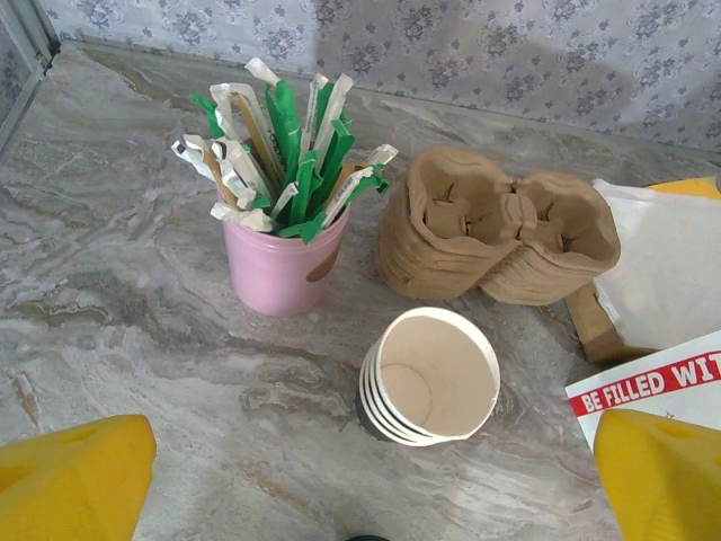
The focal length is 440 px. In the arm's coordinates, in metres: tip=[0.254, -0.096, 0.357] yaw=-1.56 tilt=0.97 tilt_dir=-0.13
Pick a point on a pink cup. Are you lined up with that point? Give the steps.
Pink cup: at (278, 275)
Going straight down, the gripper lands at: (290, 497)
Offset right in the picture ≈ -0.029 m
Offset up in the picture ≈ 0.165 m
Picture right, in the arm's axes = (cos(yaw), sin(yaw)) = (cos(-1.56), sin(-1.56)) = (0.011, -1.000)
Picture up, in the arm's axes = (-sin(yaw), cos(yaw)) = (1.000, 0.011)
Move = offset right × picture right + offset up × picture up = -0.029 × (0.011, -1.000) + 0.165 × (1.000, 0.011) = (0.165, 0.031) m
Goal = tip + move = (0.254, -0.096) + (0.165, 0.031) = (0.419, -0.065) m
Length of the move = √(0.165² + 0.031²) = 0.168 m
Lined up (within 0.02 m)? 0.168 ≥ 0.02, so no
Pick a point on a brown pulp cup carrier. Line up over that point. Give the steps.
Brown pulp cup carrier: at (464, 225)
Going straight down, the gripper lands at: (290, 497)
Offset right in the picture ≈ 0.138 m
Offset up in the picture ≈ 0.231 m
Picture right, in the arm's axes = (cos(yaw), sin(yaw)) = (cos(-1.56), sin(-1.56)) = (0.011, -1.000)
Picture up, in the arm's axes = (-sin(yaw), cos(yaw)) = (1.000, 0.011)
Move = offset right × picture right + offset up × picture up = 0.138 × (0.011, -1.000) + 0.231 × (1.000, 0.011) = (0.233, -0.135) m
Goal = tip + move = (0.254, -0.096) + (0.233, -0.135) = (0.487, -0.231) m
Length of the move = √(0.233² + (-0.135)²) = 0.269 m
Already lined up (within 0.02 m)? 0.269 ≥ 0.02, so no
